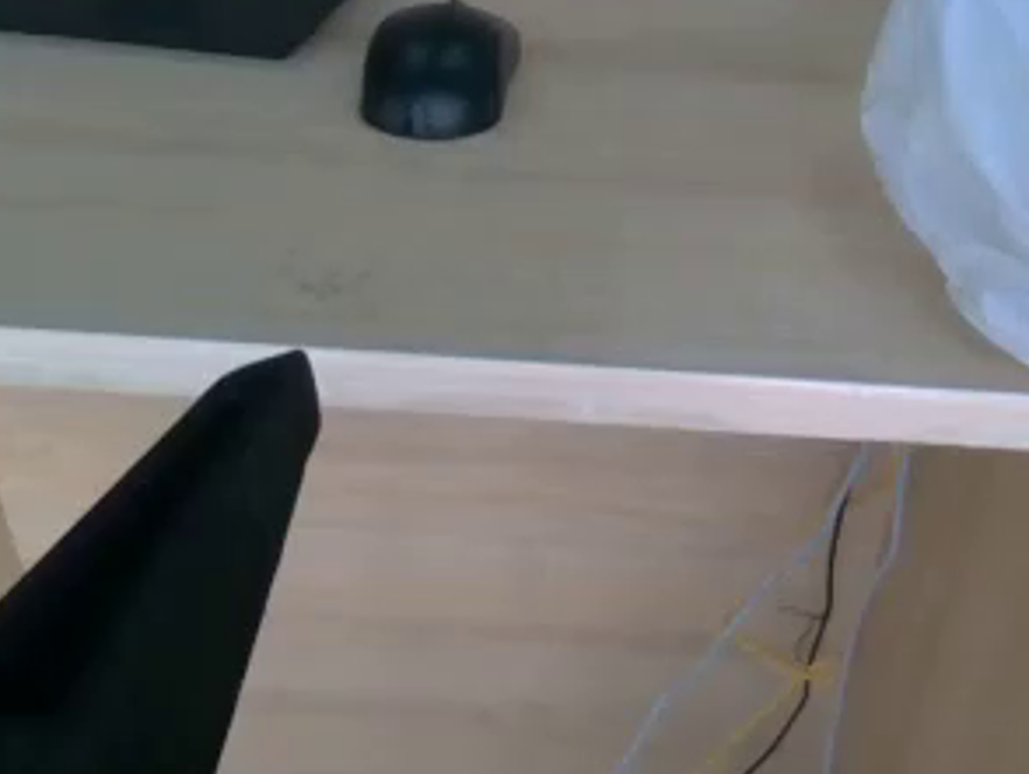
Is the mouse at (x=439, y=75) more than 2 cm in width? Write 1 for yes and 0 for no.

1

From where this photo was taken, how far away is the mouse at (x=439, y=75), in cm? Reply in plain English.

39.0 cm, roughly.

